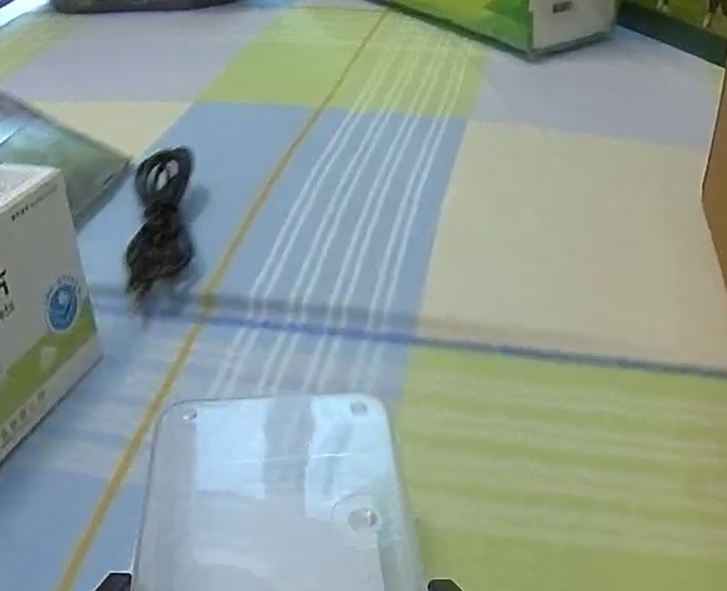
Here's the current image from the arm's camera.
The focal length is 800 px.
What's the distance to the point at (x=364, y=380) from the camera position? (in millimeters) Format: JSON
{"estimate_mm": 258}
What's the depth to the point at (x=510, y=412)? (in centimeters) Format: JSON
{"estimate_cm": 24.7}
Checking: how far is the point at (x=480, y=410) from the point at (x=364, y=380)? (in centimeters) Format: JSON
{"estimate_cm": 3.8}
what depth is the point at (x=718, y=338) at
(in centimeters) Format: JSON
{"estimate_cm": 27.8}
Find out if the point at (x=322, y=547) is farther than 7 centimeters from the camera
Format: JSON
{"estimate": true}
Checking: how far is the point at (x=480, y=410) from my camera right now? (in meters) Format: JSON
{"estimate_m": 0.248}
